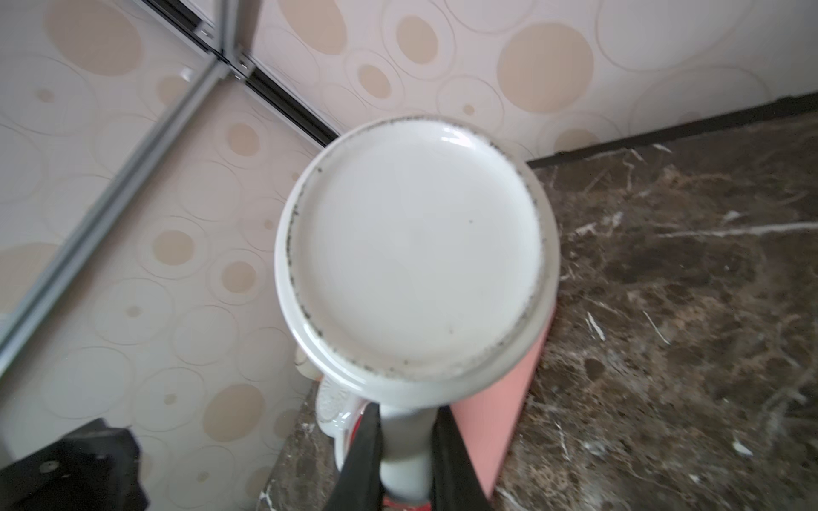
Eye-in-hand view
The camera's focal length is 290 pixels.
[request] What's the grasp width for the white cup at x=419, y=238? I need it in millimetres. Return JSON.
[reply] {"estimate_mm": 71}
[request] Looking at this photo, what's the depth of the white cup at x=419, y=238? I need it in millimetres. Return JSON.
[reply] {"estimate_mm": 79}
